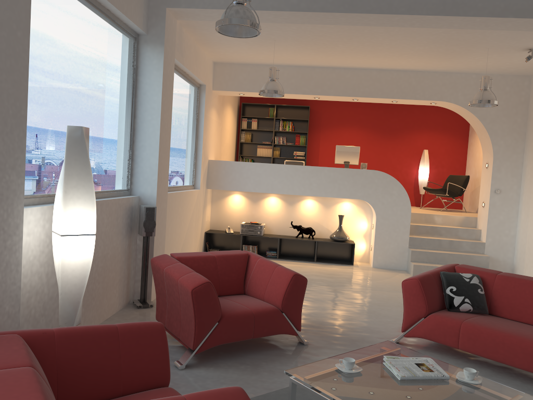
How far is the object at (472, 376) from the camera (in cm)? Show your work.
Opposite edges: (456, 373), (482, 380)
Real size ~ 17.0 cm
Size in the image = sqrt((482 - 456)**2 + (380 - 373)**2) = 27 px
Focal length ~ 460 px
Depth = focal length * real size / size in the image = 460 * 17.0 / 27 = 289.6 cm
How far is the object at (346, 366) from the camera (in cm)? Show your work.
Opposite edges: (337, 368), (361, 368)
Real size ~ 16.2 cm
Size in the image = 361 - 337 = 24 px
Depth = focal length * real size / size in the image = 460 * 16.2 / 24 = 310.5 cm
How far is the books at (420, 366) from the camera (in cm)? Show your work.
Opposite edges: (383, 356), (449, 378)
Real size ~ 46.3 cm
Size in the image = sqrt((449 - 383)**2 + (378 - 356)**2) = 70 px
Depth = focal length * real size / size in the image = 460 * 46.3 / 70 = 304.3 cm
